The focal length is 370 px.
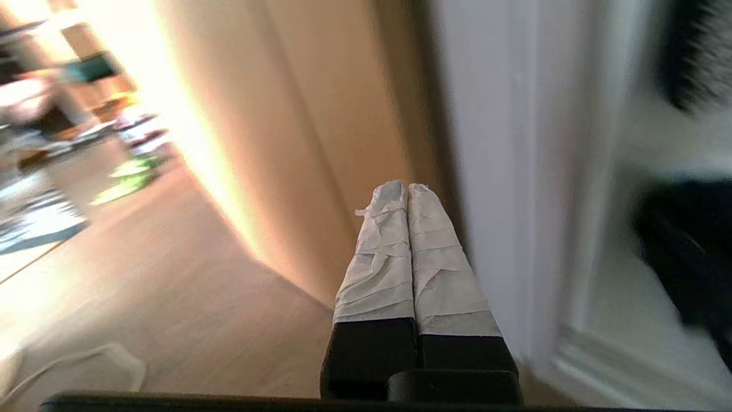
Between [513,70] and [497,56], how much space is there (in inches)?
0.82

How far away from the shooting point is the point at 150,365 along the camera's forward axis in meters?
1.088

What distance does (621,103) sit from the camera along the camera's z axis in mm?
429

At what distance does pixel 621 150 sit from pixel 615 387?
1.408 ft

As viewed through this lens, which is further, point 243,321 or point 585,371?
point 243,321

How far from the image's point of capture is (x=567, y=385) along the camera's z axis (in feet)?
2.298

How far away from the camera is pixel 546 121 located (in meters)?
0.389

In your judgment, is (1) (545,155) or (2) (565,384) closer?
(1) (545,155)

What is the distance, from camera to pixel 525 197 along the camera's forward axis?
46.4 centimetres

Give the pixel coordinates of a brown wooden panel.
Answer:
(321,114)

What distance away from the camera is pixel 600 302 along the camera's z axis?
0.695 meters

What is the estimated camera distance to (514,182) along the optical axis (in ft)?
1.512

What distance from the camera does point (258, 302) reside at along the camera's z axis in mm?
1175

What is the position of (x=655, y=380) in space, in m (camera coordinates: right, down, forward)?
(0.486, 0.286, 0.624)

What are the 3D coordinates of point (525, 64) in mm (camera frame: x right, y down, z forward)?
(155, -144, 362)

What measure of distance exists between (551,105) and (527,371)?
57.4 centimetres

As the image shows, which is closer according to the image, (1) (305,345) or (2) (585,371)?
(2) (585,371)

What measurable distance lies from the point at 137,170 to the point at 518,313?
253.7 cm
